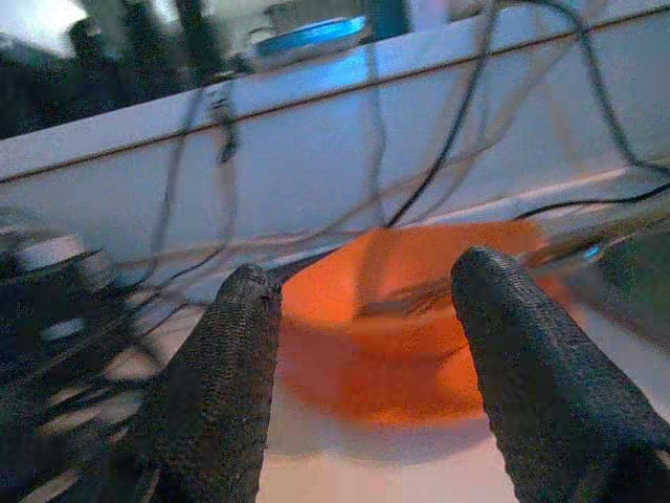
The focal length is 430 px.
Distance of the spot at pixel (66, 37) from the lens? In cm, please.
Somewhere near 47.2 centimetres.

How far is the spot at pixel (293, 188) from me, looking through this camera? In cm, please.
Close to 45.8 centimetres.

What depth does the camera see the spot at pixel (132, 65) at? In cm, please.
About 47.1 centimetres.

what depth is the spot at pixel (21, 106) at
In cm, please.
The depth is 45.7 centimetres.

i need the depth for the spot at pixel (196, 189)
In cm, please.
Depth: 45.1 centimetres.

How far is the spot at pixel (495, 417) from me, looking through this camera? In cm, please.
Roughly 8.1 centimetres from the viewpoint.

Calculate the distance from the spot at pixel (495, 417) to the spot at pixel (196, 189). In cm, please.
My estimate is 42.5 centimetres.

